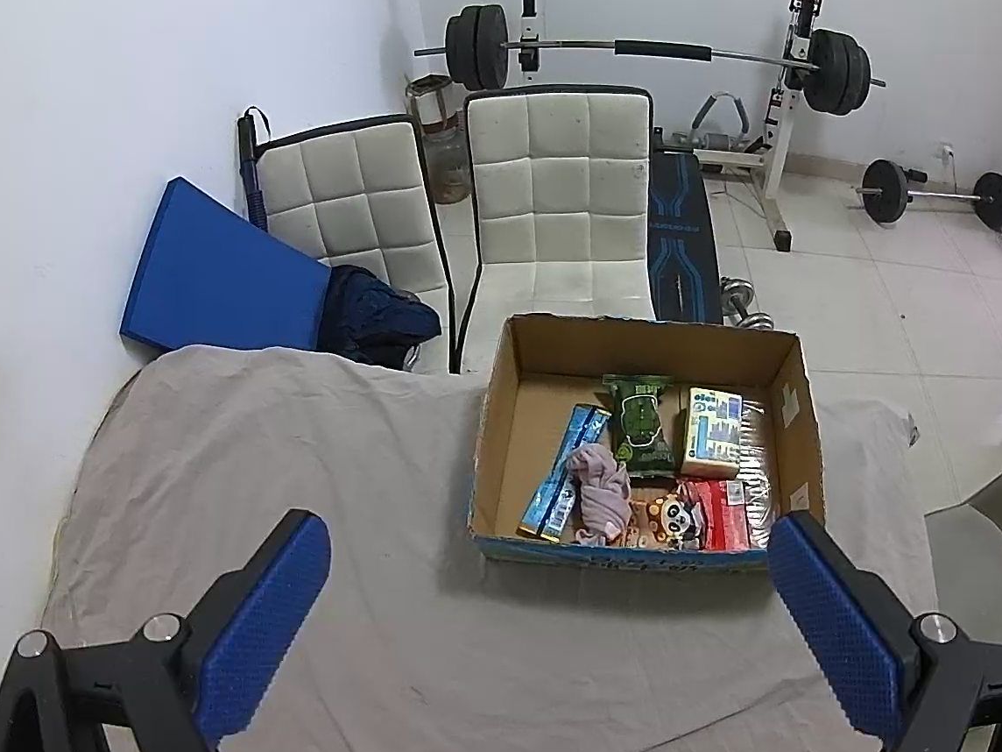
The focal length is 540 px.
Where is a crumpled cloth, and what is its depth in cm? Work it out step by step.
Pixel: (600, 490)
Opposite edges: (577, 496), (630, 489)
Size in the image = √((630 − 577)² + (496 − 489)²) = 53 px
Real size ≈ 5.5 cm
Depth = focal length × real size ÷ size in the image = 540 × 5.5 ÷ 53 = 56.0 cm
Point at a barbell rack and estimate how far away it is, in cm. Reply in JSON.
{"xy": [656, 52], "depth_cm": 161.1}
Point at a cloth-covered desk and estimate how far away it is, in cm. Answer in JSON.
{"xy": [403, 637], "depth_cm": 48.1}
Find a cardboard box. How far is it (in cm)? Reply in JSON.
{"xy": [797, 409], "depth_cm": 52.9}
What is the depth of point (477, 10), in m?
1.537
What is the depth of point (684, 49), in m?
1.582
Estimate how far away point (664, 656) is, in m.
0.458
